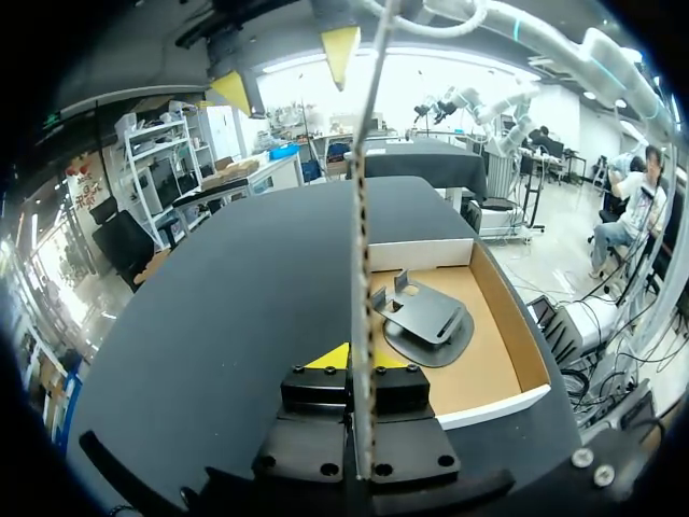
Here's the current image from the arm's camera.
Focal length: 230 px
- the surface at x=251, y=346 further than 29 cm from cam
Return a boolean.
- false
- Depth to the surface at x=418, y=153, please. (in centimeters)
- approximately 102.4 cm
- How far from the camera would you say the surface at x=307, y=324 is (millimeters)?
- approximately 238 mm
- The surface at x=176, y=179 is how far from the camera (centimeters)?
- approximately 216.7 cm
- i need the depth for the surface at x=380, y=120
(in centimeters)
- approximately 372.7 cm
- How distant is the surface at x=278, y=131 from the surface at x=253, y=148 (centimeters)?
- approximately 64.5 cm
